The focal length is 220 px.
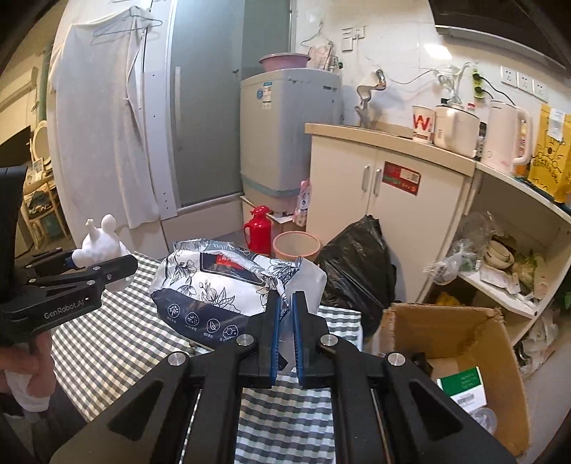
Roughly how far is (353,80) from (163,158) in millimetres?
1222

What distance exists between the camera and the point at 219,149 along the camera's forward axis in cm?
128.2

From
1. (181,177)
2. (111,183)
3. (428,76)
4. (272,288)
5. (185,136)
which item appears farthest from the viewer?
(181,177)

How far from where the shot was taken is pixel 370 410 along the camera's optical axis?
0.141ft

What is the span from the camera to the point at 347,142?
79.2cm

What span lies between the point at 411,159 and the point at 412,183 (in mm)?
81

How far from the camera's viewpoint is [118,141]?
81.7 centimetres

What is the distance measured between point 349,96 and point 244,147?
0.712 metres

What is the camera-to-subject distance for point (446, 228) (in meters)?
0.568

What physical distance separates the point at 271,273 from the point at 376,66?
1331mm

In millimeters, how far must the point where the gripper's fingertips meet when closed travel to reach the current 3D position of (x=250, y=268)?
32

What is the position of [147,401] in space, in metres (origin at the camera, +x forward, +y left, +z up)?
(0.045, 0.043, -0.051)

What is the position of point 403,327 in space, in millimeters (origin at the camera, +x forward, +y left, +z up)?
(280, -178, -132)

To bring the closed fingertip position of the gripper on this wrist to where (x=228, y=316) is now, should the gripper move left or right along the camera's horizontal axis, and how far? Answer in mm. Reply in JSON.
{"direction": "left", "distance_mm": 35}

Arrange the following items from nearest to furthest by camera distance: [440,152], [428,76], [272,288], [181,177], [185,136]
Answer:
[272,288] → [440,152] → [428,76] → [185,136] → [181,177]

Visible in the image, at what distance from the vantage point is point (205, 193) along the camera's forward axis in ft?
4.522

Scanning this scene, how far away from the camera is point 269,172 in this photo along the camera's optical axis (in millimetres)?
1114

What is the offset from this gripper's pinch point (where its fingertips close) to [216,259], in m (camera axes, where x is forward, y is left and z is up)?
(0.017, 0.048, 0.023)

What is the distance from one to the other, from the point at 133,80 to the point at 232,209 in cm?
111.0

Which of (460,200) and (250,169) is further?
(250,169)

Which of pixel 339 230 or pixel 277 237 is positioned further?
pixel 277 237

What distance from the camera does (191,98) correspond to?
39.99 inches

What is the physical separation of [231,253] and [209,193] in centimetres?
137.1

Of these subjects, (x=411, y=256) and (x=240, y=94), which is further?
(x=240, y=94)

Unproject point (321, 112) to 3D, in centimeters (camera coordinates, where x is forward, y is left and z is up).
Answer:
(101.4, -19.0, 66.5)

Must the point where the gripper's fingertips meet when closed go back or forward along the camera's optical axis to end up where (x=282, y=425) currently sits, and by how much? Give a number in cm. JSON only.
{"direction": "forward", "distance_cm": 8.0}

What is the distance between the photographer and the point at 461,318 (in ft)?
0.815
